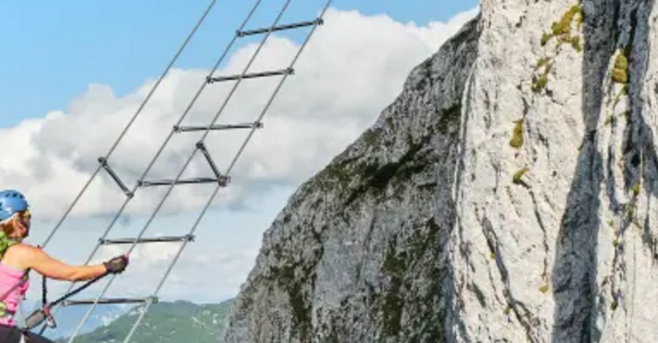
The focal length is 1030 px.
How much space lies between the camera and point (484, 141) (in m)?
16.0

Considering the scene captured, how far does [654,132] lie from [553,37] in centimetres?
438

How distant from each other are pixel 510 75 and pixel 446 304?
5.12 m

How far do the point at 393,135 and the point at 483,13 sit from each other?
1597 cm

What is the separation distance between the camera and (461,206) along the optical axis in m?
16.2

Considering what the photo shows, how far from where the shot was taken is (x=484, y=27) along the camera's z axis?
16.9 metres

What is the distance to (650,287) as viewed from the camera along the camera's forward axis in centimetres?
1138

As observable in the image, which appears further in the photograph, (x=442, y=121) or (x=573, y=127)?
(x=442, y=121)

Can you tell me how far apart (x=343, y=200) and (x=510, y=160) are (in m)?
19.1

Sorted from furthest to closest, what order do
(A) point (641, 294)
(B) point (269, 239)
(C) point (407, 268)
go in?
(B) point (269, 239) > (C) point (407, 268) > (A) point (641, 294)

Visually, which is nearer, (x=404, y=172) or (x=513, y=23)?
(x=513, y=23)

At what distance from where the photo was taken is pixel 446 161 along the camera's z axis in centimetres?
2947

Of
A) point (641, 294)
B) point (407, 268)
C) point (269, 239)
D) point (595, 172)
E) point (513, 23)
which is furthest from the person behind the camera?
point (269, 239)

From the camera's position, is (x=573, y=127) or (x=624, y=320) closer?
(x=624, y=320)

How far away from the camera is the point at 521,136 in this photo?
1552cm

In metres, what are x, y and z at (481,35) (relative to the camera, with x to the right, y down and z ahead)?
(2.45, -2.19, 16.86)

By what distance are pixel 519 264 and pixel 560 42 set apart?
11.2 feet

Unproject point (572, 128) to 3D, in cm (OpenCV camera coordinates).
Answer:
(346, -61, 1496)

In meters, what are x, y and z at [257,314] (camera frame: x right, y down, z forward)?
(-2.55, 5.08, 36.40)

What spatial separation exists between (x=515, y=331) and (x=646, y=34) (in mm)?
4630

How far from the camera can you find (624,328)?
11.5 meters

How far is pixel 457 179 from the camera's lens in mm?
16830

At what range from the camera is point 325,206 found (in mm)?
35251
